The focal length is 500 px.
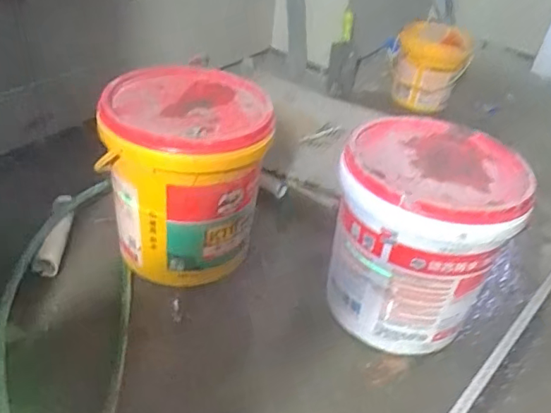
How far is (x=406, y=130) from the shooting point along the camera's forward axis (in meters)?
0.95

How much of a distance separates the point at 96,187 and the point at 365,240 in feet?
2.13

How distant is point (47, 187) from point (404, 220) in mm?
1125

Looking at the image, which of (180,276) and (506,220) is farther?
(180,276)

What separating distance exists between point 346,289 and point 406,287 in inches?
5.25

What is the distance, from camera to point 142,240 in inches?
37.99

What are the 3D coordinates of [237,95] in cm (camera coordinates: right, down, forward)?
(-7.6, -22.3, 101.0)

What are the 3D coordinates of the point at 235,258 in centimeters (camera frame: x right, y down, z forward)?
(-8.4, 10.8, 105.3)

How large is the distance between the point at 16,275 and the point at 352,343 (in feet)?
2.16

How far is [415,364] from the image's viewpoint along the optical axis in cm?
93.6

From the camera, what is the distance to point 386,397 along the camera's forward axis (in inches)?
34.45

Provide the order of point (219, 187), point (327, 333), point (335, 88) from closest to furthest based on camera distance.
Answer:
1. point (219, 187)
2. point (327, 333)
3. point (335, 88)

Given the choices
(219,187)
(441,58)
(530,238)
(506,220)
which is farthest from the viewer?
(441,58)

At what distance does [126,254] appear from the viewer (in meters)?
1.01

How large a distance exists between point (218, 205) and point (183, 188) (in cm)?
7.9

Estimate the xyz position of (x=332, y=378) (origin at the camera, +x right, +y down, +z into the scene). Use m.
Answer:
(0.103, 0.311, 0.909)

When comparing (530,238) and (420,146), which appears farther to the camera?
(530,238)

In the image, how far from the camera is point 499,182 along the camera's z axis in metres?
0.83

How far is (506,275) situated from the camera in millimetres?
1142

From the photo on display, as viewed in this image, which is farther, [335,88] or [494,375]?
[335,88]

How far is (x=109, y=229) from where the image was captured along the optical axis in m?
1.10

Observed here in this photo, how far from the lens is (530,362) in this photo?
94.9cm

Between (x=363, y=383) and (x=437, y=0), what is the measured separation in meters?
2.12
